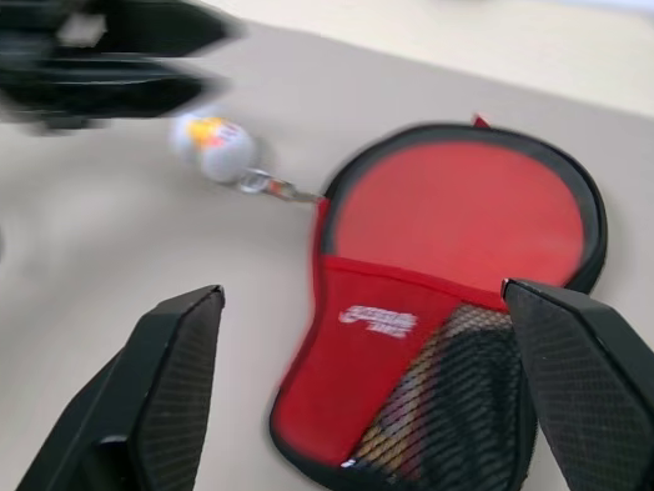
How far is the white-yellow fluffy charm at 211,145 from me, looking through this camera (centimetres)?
36.1

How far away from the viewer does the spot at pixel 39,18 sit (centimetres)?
21.8

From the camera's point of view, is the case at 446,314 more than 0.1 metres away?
Yes

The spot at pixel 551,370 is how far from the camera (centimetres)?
8.7

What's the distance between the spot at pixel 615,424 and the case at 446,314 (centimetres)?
19.1

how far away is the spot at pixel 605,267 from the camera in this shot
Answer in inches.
12.0

